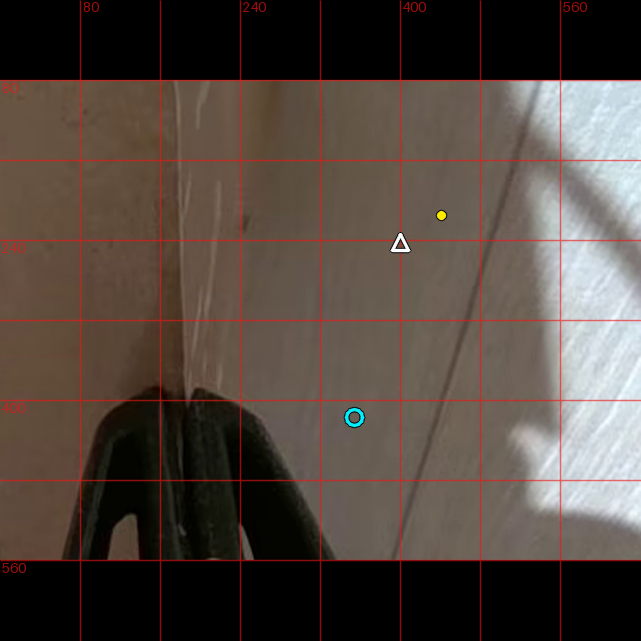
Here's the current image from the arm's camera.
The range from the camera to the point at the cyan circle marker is 0.321 meters.
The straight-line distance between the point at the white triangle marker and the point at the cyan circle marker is 0.061 meters.
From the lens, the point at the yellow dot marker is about 0.280 meters away.
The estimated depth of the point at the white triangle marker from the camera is 0.285 meters.
